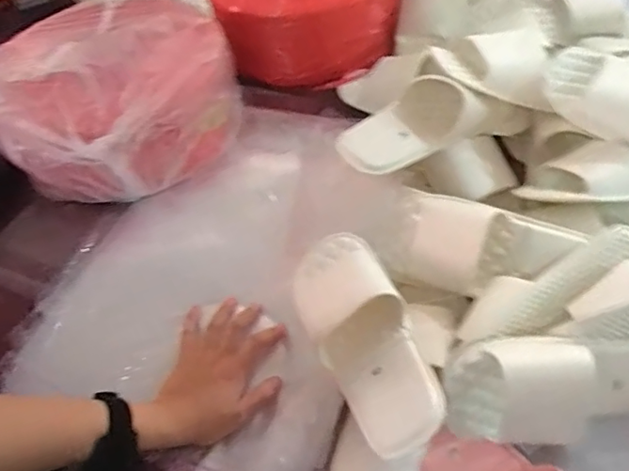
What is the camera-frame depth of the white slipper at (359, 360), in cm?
54.0
